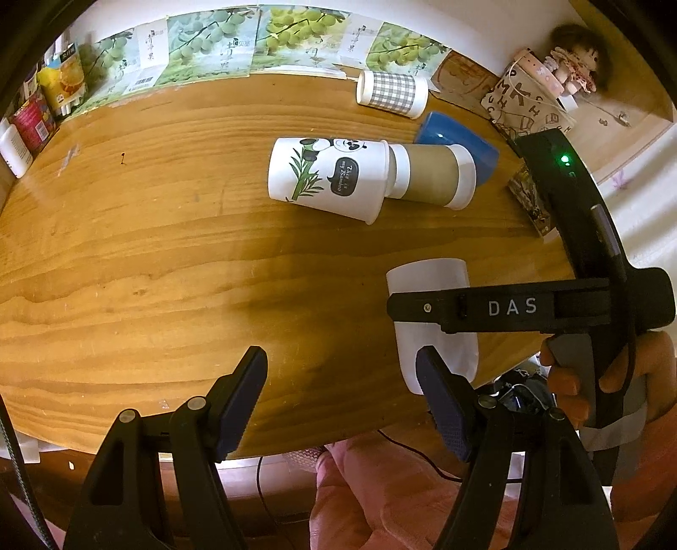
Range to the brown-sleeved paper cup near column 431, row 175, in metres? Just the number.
0.207
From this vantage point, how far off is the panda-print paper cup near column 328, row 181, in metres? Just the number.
0.172
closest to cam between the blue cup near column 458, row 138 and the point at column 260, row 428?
point at column 260, row 428
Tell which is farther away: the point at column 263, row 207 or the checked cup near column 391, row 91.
checked cup near column 391, row 91
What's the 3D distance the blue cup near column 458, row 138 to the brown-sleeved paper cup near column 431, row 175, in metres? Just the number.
0.106
